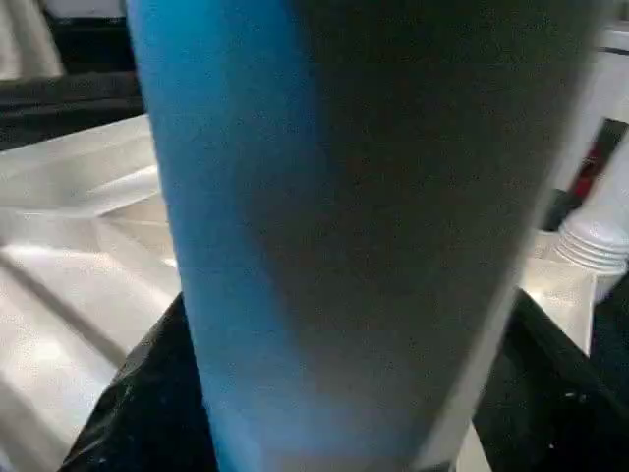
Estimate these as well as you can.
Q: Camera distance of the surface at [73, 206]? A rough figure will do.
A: 13 in
